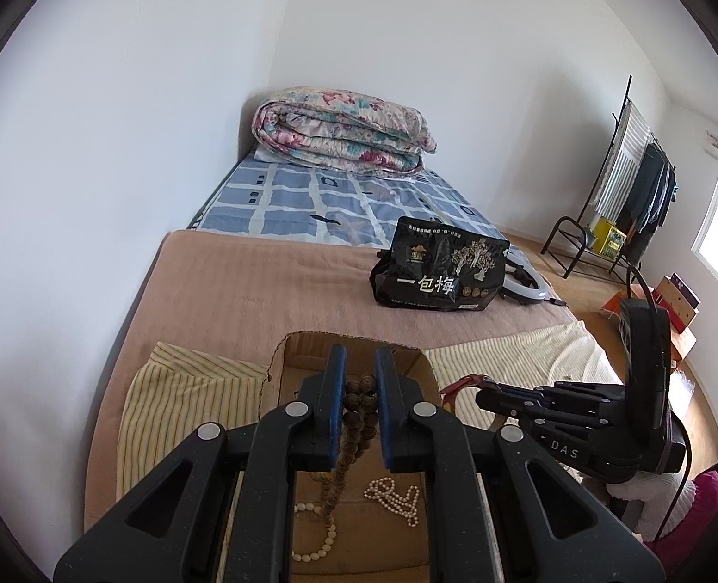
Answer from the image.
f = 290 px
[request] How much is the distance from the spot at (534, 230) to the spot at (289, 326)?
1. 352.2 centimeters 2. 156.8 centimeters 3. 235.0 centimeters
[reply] 3
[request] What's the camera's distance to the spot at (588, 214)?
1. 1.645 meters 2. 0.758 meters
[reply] 1
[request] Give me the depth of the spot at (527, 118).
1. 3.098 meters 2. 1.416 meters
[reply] 2
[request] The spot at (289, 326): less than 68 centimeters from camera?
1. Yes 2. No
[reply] 1
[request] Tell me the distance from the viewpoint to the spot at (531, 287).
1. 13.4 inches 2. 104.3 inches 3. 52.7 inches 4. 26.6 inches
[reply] 4
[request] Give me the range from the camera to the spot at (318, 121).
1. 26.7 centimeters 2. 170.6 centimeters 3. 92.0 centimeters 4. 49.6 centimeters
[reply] 3
